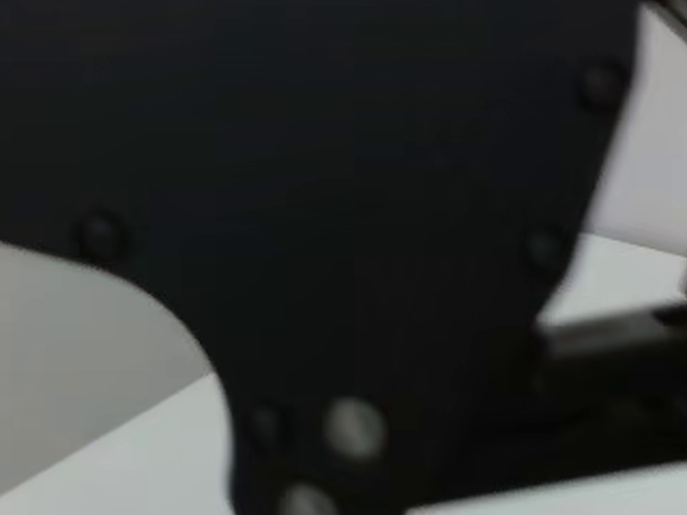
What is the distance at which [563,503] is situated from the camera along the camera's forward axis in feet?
1.602

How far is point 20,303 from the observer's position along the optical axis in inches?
33.44

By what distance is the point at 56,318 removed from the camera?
0.861 meters

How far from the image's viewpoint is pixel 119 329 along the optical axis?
878 mm

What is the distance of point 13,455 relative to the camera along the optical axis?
0.876 meters

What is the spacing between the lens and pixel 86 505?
63.2 centimetres

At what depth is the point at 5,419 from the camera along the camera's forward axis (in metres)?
0.867
